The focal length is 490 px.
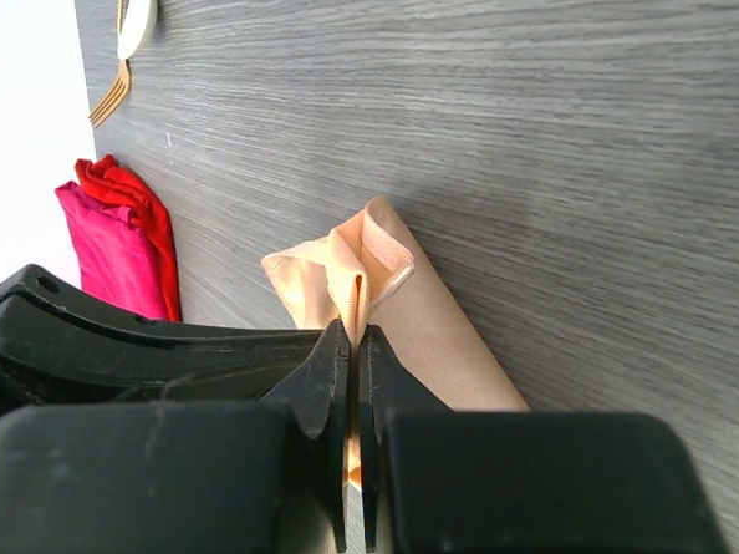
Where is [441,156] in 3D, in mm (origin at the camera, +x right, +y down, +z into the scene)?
(26, -45, 181)

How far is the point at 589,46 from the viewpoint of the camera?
0.134m

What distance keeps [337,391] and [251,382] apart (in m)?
0.085

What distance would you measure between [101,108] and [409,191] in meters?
0.371

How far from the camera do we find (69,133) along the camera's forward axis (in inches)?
22.71

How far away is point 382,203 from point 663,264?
9.9 cm

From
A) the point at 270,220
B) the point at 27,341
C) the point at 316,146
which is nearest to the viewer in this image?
the point at 27,341

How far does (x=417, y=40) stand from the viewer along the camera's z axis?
6.99 inches

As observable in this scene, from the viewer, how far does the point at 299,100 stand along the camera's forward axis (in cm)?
24.0

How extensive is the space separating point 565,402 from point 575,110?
0.093 meters

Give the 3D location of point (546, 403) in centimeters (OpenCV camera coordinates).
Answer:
(6.1, 4.4, 16.8)

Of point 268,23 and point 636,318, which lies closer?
point 636,318

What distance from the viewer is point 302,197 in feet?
0.835

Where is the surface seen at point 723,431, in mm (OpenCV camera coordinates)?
(93, 41, 128)

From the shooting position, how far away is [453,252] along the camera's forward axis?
0.608ft

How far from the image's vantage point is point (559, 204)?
149 millimetres

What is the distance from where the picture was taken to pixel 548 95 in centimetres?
14.5

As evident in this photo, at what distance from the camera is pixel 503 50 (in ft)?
0.502

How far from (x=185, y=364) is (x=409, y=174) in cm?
10.9

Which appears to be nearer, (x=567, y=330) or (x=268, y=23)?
(x=567, y=330)

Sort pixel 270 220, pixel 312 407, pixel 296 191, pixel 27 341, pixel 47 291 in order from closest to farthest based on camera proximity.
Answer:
1. pixel 312 407
2. pixel 27 341
3. pixel 47 291
4. pixel 296 191
5. pixel 270 220

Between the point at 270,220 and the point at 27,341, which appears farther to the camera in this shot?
the point at 270,220

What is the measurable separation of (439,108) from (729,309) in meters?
0.109
